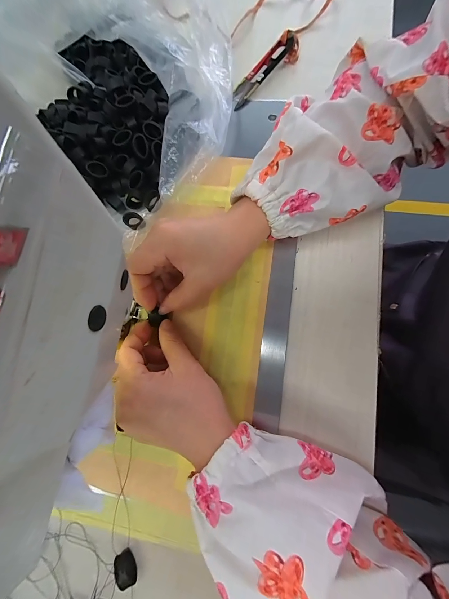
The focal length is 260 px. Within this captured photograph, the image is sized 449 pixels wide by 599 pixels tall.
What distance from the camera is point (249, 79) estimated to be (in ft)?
0.96

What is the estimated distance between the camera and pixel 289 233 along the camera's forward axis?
0.714 ft

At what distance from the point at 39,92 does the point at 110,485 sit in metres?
0.41

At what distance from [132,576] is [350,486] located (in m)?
0.18

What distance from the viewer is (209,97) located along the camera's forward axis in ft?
0.86

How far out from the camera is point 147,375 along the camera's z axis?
0.18 meters

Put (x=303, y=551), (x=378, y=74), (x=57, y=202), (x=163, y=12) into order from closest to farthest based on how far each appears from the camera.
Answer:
(x=57, y=202) < (x=303, y=551) < (x=378, y=74) < (x=163, y=12)

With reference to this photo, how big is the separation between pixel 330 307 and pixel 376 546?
0.17m

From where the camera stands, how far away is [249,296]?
0.24 metres

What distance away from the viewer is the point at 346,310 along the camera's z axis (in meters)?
0.23

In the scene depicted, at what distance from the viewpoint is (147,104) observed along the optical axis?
0.26m

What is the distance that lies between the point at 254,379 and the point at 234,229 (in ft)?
0.42

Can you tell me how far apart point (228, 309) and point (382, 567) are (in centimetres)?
19.3

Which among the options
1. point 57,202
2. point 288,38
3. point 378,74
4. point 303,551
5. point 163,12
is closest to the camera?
point 57,202

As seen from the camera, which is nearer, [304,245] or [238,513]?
[238,513]

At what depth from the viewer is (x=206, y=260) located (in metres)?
0.20

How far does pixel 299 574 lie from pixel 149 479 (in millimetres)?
127

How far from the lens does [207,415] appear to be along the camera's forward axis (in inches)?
6.90

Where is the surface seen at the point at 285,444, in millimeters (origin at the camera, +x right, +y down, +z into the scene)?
(42, 100, 178)

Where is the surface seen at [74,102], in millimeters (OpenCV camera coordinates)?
(-160, -210, 274)

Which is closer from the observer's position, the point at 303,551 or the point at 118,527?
the point at 303,551

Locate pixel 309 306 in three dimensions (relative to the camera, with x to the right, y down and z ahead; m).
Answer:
(0.079, 0.006, 0.237)
